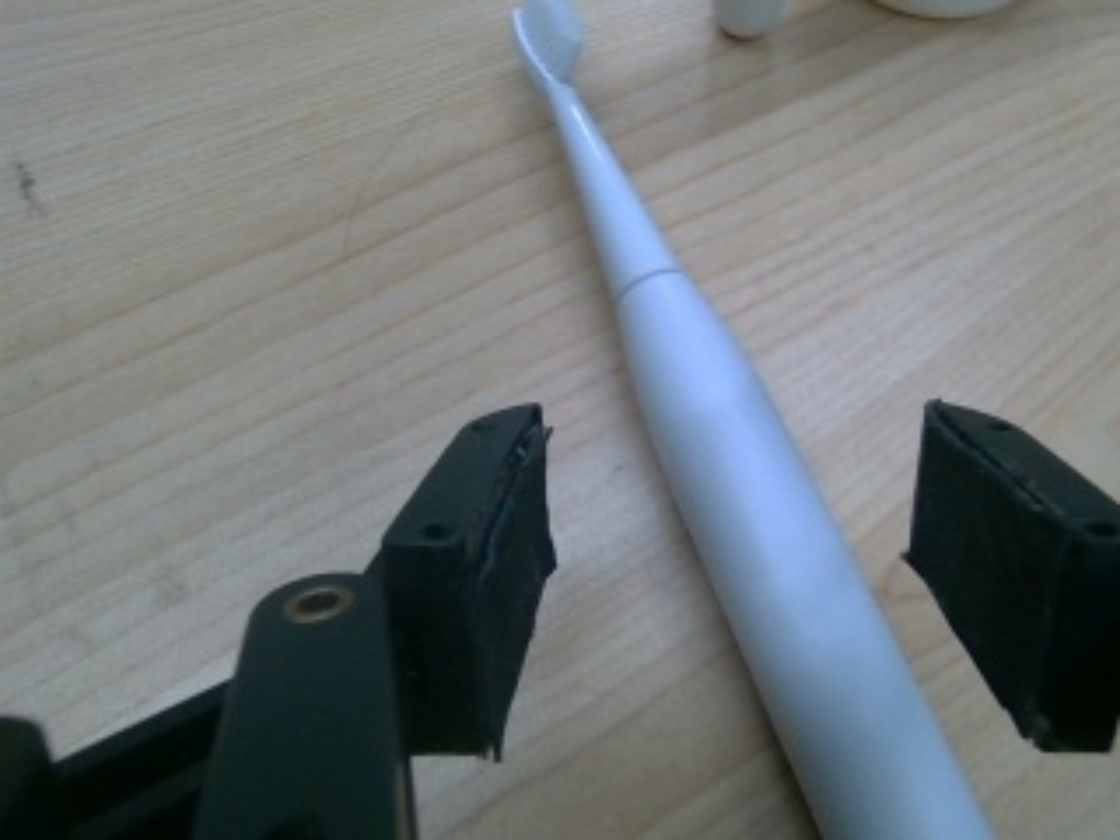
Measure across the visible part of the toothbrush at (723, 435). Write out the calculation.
True size ≈ 2.3 cm
Edge pixels: (663, 466), (776, 409)
Size in pixels = √((776 − 663)² + (466 − 409)²) = 127 px
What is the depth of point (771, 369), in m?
0.16
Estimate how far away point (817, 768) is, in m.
0.12
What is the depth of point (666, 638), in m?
0.14
